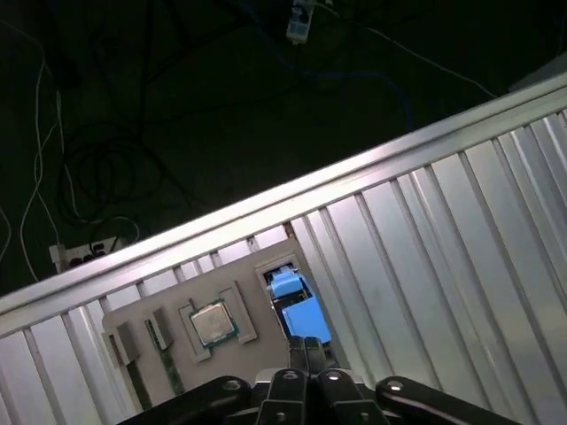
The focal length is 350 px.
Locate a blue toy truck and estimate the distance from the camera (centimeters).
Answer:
(298, 305), 19.5 centimeters

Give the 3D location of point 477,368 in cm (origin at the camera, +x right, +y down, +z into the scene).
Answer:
(19.8, 15.5, 35.4)

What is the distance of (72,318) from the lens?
13.47 inches

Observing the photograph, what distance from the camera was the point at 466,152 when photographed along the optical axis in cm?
36.5

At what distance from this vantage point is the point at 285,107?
1195mm

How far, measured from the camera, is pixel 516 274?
0.361m

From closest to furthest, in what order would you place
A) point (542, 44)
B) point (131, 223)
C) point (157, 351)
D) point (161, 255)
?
point (157, 351), point (161, 255), point (131, 223), point (542, 44)

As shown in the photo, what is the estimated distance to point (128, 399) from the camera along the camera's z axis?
1.117ft

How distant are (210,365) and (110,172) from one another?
1022 mm

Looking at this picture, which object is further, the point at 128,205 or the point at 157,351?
the point at 128,205

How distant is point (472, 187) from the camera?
0.364m

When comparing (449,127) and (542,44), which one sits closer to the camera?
(449,127)

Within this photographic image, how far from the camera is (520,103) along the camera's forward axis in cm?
36.9

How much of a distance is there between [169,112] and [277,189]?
962 millimetres

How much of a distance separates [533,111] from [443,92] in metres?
0.961

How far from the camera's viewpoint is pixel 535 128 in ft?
1.210

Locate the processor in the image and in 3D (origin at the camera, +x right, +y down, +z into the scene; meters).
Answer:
(212, 323), at (-0.067, 0.100, 0.328)

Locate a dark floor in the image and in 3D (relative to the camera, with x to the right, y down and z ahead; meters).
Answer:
(134,134), at (-0.504, -0.281, 1.176)

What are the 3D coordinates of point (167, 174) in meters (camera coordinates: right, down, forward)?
(-0.388, -0.142, 1.173)

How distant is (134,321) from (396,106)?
1.139 metres
